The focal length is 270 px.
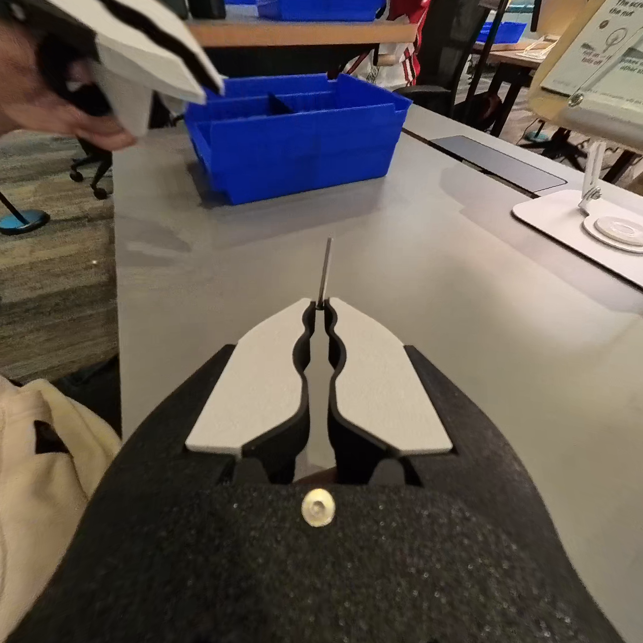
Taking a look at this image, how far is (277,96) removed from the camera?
0.470 metres

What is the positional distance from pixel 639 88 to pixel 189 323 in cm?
47.5

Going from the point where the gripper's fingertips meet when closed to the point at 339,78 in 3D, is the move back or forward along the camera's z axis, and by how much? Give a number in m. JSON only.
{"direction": "forward", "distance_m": 0.349}

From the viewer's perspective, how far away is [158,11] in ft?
0.586

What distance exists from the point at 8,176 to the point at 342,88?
284.9 cm

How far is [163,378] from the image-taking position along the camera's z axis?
214mm

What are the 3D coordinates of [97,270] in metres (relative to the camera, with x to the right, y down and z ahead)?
(-1.132, -0.259, 1.366)

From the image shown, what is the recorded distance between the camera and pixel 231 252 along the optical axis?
318mm

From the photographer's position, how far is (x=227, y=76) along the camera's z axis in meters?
0.611

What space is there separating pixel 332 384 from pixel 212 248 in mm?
294

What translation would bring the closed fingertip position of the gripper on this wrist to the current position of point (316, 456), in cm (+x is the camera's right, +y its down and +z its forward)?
(-0.3, 10.1, 3.8)

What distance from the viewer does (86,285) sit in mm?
1298

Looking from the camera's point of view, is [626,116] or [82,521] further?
[626,116]

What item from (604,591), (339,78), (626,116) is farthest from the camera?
(339,78)

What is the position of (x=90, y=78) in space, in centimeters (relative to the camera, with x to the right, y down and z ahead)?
(-15.2, -16.0, 17.8)

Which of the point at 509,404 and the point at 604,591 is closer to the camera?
the point at 604,591

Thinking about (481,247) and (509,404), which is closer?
(509,404)

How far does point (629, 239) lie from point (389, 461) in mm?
477

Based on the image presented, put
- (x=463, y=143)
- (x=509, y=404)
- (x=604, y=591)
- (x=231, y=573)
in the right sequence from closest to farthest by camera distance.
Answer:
1. (x=231, y=573)
2. (x=604, y=591)
3. (x=509, y=404)
4. (x=463, y=143)

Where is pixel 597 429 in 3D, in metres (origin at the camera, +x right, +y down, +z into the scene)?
(0.202, 0.079, 0.197)

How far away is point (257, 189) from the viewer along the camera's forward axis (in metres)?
0.378

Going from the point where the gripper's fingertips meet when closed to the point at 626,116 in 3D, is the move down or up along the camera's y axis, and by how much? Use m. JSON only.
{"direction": "up", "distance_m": 0.177}

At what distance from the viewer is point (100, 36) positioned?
150mm

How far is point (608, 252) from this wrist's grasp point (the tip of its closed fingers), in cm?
40.8

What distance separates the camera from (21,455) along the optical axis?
24.0cm

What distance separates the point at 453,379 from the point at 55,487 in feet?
1.199

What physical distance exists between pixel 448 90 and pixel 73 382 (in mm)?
1517
